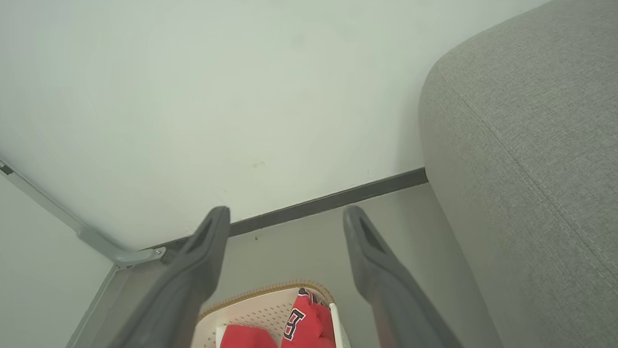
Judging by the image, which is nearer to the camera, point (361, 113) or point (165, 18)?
point (165, 18)

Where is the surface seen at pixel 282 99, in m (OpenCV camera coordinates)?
(-0.052, -0.147, 0.589)

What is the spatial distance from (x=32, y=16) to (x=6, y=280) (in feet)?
2.017

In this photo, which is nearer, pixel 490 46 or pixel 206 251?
pixel 206 251

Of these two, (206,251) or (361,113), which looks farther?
(361,113)

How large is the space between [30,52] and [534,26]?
82.7cm

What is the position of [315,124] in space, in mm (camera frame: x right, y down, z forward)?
(13, -102, 621)

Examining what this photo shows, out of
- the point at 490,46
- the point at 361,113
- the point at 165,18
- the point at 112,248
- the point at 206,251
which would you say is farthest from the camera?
the point at 112,248

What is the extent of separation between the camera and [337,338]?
35.2cm

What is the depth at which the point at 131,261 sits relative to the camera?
878mm

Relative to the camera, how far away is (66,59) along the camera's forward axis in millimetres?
554

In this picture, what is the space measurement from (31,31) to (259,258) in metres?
0.656

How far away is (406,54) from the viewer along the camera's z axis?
0.524 metres

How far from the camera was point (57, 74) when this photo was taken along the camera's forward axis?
22.56 inches

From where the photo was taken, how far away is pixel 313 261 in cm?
66.4

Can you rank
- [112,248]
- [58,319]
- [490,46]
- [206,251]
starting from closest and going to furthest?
1. [206,251]
2. [490,46]
3. [58,319]
4. [112,248]

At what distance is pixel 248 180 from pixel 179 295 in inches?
26.35

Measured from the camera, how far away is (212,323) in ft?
1.640

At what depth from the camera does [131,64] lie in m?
0.556

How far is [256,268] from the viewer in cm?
72.3

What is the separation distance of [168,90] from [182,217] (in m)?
0.389

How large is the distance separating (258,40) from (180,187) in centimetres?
43.3

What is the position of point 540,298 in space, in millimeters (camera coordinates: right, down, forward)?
(172, 92, 205)
